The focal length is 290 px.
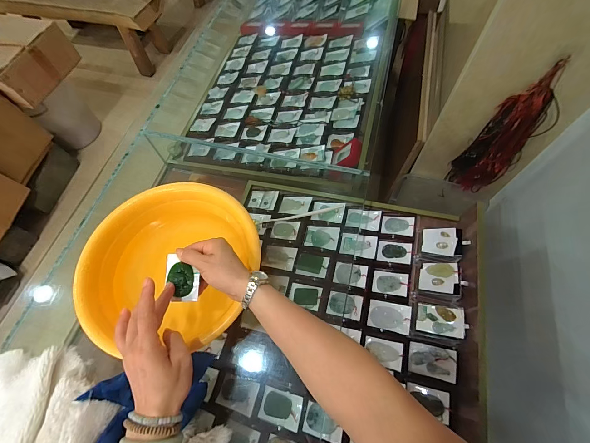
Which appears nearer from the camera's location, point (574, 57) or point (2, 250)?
point (574, 57)

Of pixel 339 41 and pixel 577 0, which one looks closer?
pixel 577 0

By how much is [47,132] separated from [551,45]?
7.016ft

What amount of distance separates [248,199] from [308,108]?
12.94 inches

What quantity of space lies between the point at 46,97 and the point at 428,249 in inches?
75.72

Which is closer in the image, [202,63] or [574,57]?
[574,57]

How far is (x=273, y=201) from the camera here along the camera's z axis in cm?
71.1

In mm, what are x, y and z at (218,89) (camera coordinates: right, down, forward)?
(-242, -419, 911)

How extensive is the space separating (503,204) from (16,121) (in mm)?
2146

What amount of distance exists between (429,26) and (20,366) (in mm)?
1653

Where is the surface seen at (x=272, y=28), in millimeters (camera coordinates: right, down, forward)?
(-79, -679, 1015)

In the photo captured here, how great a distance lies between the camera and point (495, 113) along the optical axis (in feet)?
2.582

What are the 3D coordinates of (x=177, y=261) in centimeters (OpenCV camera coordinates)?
(-17.4, 5.9, 42.7)

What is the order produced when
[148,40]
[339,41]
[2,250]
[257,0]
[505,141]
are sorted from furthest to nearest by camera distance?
[148,40], [2,250], [257,0], [339,41], [505,141]

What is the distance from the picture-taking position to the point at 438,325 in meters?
0.549

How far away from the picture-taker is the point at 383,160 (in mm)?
1630

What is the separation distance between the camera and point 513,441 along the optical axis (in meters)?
0.765

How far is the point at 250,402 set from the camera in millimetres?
523

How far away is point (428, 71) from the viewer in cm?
112.1

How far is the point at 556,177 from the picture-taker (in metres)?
0.749

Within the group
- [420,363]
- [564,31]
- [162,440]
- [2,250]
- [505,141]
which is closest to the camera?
[162,440]

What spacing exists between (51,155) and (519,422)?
2337 millimetres

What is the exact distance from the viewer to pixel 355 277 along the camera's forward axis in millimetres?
614
